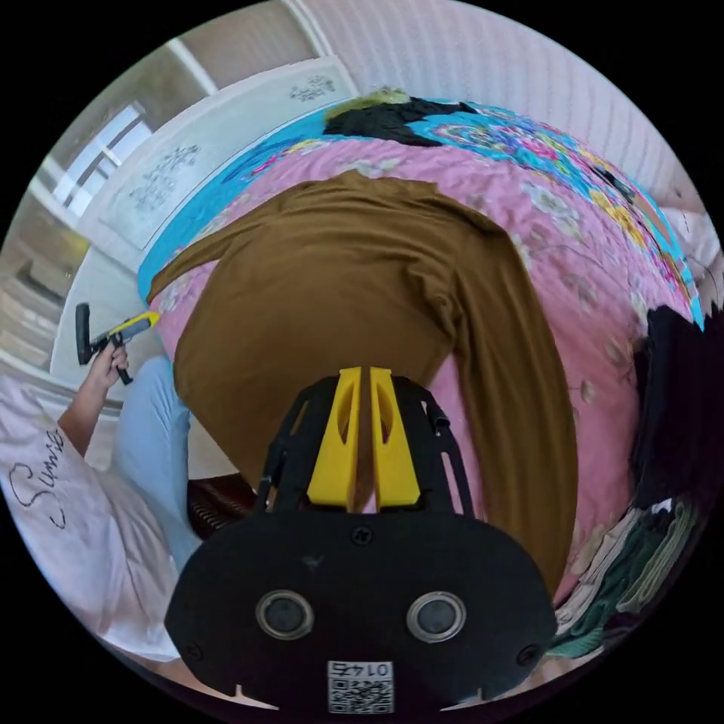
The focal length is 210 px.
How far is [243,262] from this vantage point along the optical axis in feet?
1.078

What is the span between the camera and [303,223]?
324mm

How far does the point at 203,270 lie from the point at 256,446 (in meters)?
0.414

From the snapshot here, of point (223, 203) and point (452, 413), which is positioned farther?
point (223, 203)

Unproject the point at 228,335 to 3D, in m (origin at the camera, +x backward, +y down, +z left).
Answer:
(-0.295, -0.053, 0.214)

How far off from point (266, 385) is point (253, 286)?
0.173 m

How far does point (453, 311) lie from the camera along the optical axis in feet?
0.723

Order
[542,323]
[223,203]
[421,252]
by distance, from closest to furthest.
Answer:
[542,323]
[421,252]
[223,203]

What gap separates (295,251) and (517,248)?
0.345 m

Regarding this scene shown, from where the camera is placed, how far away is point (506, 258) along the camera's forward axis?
22.3cm

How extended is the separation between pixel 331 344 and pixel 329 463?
7.56 inches

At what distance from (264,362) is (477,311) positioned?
0.271 meters

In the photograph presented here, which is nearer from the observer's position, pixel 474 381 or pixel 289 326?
pixel 474 381

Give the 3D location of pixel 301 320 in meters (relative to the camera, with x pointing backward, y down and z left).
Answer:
(-0.267, -0.064, 0.081)

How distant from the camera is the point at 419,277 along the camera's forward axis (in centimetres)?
23.7

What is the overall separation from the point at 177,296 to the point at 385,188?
52.3 centimetres

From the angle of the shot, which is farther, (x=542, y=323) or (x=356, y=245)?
(x=356, y=245)

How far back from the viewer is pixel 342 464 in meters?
0.068

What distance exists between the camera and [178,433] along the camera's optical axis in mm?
360

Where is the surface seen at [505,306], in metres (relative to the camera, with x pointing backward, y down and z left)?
(-0.210, -0.073, -0.169)

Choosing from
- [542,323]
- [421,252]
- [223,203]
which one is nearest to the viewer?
[542,323]

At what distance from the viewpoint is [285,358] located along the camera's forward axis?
10.15 inches

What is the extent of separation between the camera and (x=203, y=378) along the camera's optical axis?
295 millimetres
